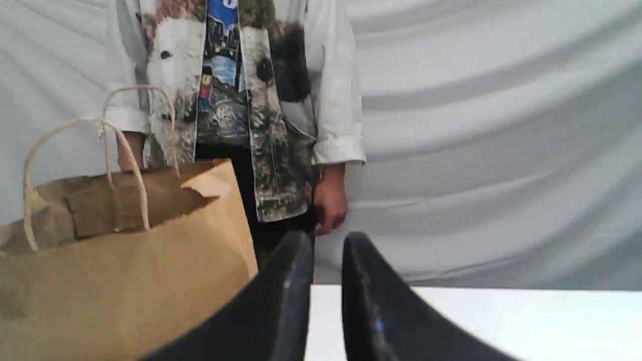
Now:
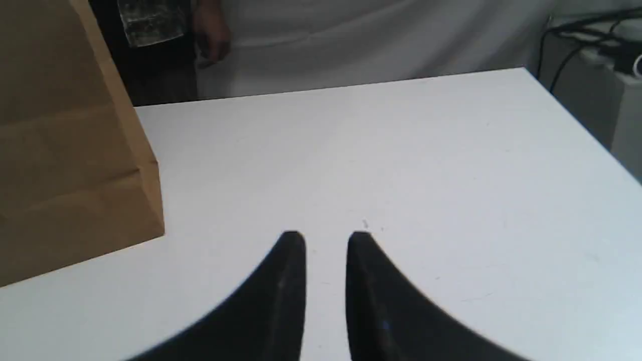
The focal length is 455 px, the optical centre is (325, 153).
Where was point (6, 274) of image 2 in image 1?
out of view
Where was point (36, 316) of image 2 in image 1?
out of view
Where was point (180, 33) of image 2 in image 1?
[304, 209]
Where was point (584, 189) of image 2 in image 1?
out of view
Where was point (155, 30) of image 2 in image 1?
[283, 207]
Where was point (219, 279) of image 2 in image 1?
out of view
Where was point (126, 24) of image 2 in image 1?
[260, 201]
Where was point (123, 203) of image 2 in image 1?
out of view
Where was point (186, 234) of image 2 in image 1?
out of view
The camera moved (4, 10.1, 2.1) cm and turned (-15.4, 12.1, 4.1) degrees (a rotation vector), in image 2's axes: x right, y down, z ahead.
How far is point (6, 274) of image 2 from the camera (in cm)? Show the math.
In image 1: out of view, so can't triangulate
Depth: about 38.5 cm
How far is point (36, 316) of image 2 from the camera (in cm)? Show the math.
In image 1: out of view, so can't triangulate
Depth: about 35.9 cm
